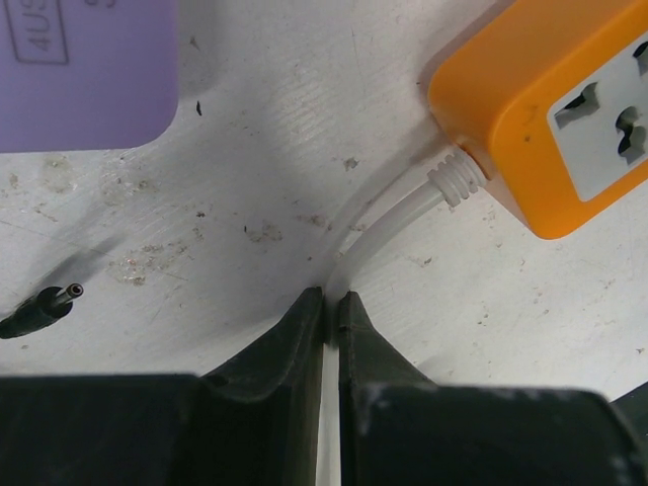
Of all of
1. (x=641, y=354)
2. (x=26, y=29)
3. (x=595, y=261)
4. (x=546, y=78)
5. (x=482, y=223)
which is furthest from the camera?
(x=641, y=354)

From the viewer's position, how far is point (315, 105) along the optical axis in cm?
11.9

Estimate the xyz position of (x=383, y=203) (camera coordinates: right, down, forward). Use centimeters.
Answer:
(1.9, -1.3, 13.9)

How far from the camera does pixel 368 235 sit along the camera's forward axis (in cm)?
13.9

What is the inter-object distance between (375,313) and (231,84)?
9.4cm

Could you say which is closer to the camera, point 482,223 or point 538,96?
point 538,96

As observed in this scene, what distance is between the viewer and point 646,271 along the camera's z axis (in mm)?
196

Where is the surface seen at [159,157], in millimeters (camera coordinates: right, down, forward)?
(-42, -22, 115)

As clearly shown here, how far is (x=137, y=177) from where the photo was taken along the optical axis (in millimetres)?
116

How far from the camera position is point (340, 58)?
0.374 ft

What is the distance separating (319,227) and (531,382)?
0.154 m

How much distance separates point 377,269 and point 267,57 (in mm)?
77

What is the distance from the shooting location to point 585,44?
85 millimetres

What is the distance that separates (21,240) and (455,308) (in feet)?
0.477

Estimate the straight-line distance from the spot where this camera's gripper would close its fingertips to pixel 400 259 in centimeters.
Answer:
2.7

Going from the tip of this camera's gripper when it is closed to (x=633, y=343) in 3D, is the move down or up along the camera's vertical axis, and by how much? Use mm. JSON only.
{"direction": "down", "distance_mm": 36}

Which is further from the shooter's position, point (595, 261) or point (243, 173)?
point (595, 261)

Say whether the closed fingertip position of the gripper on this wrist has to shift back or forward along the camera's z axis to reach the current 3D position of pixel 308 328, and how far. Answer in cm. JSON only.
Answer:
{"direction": "back", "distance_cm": 4.5}

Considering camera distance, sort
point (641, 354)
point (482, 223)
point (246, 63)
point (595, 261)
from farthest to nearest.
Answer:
point (641, 354) → point (595, 261) → point (482, 223) → point (246, 63)

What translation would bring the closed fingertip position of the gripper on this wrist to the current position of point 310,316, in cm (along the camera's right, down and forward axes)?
(-0.7, 0.0, -3.6)

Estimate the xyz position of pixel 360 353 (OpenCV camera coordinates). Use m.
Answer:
(0.008, 0.022, 0.088)

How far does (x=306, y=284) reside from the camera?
0.148 metres

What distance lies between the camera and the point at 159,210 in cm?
12.2

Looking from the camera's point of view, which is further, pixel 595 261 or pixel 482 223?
pixel 595 261

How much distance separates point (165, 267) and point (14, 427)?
10.2 centimetres

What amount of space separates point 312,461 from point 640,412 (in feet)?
0.896

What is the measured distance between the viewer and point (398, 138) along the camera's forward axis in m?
0.130
